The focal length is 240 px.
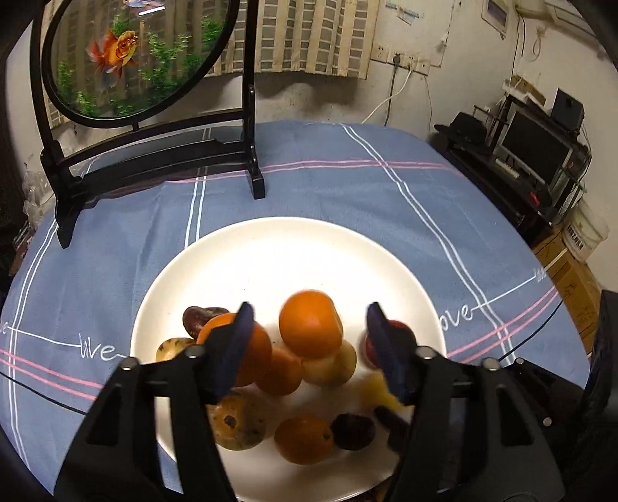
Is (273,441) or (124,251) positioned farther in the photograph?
(124,251)

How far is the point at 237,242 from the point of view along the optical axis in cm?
22.5

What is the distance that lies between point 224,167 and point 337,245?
0.831ft

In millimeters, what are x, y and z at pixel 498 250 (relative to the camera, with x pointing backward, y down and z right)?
(-280, 8, 293)

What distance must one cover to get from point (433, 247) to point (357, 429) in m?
0.232

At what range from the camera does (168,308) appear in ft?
0.576

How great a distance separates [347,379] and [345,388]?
1.6cm

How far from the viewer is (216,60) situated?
0.220 meters

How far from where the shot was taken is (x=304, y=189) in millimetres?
332

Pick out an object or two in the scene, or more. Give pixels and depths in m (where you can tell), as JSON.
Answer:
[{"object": "large orange", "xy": [311, 323], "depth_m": 0.139}, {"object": "white plate", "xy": [294, 255], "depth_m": 0.236}, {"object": "round goldfish panel", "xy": [128, 54]}, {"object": "TV shelf", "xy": [475, 163], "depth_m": 0.871}]

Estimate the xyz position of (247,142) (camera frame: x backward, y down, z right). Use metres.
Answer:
(-0.320, -0.152, -0.091)

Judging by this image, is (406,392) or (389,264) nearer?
(406,392)

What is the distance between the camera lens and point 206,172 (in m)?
0.357

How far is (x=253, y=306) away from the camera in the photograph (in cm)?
20.4

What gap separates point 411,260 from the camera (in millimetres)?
258

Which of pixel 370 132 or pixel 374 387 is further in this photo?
pixel 370 132

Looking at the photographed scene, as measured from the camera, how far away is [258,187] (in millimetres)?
318

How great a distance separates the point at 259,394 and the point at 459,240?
0.997 ft
